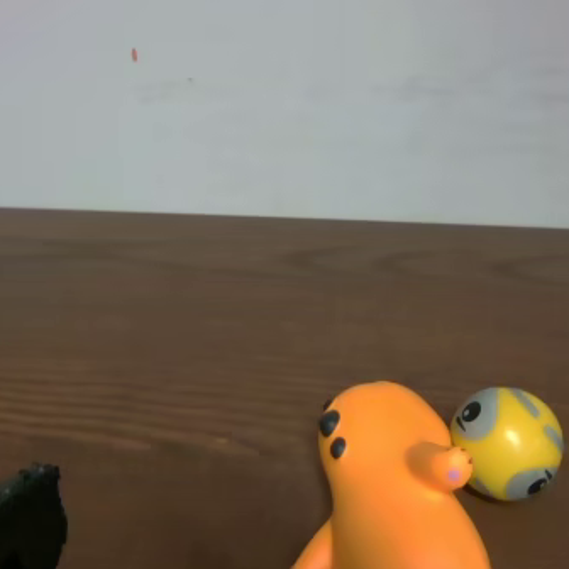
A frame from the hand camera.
how far sideways is the toy seen at 507,429 from the tool tip
(in m) Use signs: + is right.
Answer: 0.10
How far does the toy seen at 507,429 lie from the point of view of this shot in m?
Answer: 0.28
